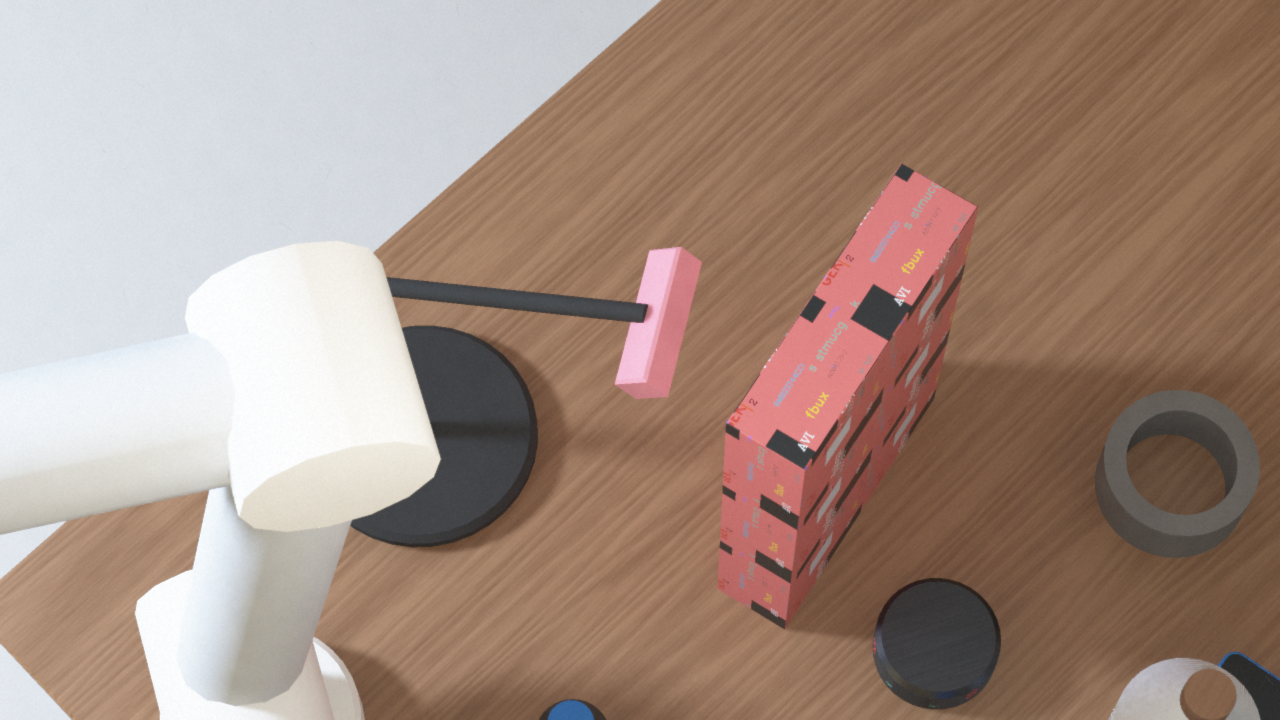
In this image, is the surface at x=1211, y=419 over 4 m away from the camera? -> No.
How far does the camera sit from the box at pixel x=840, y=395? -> 1.74 m.
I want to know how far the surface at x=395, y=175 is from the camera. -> 3.12 m.
